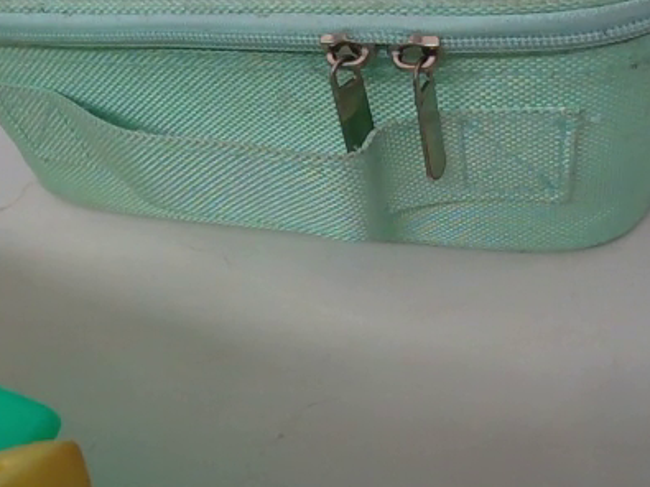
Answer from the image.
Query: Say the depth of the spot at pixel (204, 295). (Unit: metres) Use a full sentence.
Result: In this image, the depth of the spot at pixel (204, 295) is roughly 0.224 m.
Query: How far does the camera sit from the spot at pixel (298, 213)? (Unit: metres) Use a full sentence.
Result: The image puts the spot at pixel (298, 213) at a depth of 0.199 m.
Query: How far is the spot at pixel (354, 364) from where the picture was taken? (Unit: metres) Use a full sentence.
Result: The range from the camera to the spot at pixel (354, 364) is 0.192 m.
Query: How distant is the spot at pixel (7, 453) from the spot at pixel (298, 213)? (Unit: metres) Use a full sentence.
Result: The spot at pixel (298, 213) and the spot at pixel (7, 453) sit about 0.120 m from each other.
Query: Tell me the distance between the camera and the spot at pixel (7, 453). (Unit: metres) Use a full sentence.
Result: The spot at pixel (7, 453) is at a depth of 0.090 m.
